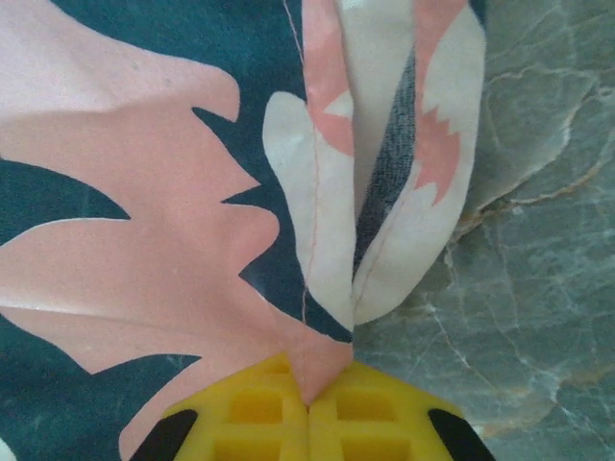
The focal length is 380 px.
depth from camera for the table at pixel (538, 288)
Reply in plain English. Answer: The distance between the camera and the table at pixel (538, 288) comes out to 8.6 centimetres.
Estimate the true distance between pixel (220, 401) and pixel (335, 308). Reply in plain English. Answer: distance from pixel (220, 401) to pixel (335, 308) is roughly 2.8 centimetres
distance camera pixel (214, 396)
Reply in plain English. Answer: The estimated depth of pixel (214, 396) from the camera is 6.8 centimetres.
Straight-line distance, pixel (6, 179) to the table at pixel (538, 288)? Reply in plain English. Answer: The vector from pixel (6, 179) to the table at pixel (538, 288) has a length of 12.9 centimetres.
